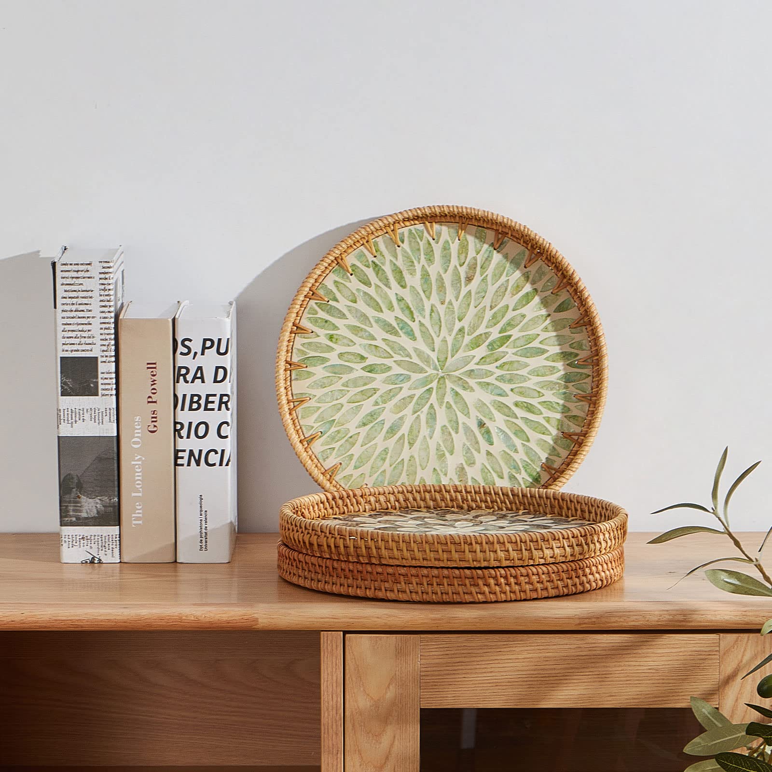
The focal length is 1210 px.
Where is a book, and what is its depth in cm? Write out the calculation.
Pixel: (87, 401)
Edge pixels: (87, 250), (89, 560)
Size in pixels = √((89 - 87)² + (560 - 250)²) = 310 px
Real size ≈ 27.7 cm
Distance from the camera = focal length · real size / size in pixels = 1210 · 27.7 / 310 = 108.1 cm
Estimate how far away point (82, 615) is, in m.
0.95
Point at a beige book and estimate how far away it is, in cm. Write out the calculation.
Pixel: (146, 432)
Edge pixels: (146, 304), (148, 561)
Size in pixels = √((148 - 146)² + (561 - 304)²) = 257 px
Real size ≈ 23.1 cm
Distance from the camera = focal length · real size / size in pixels = 1210 · 23.1 / 257 = 108.8 cm
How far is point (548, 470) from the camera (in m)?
1.20
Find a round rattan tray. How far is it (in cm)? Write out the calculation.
Pixel: (459, 534)
Edge pixels: (280, 525), (625, 528)
Size in pixels = √((625 - 280)² + (528 - 525)²) = 345 px
Real size ≈ 29.4 cm
Distance from the camera = focal length · real size / size in pixels = 1210 · 29.4 / 345 = 103.1 cm
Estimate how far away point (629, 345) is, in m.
1.24
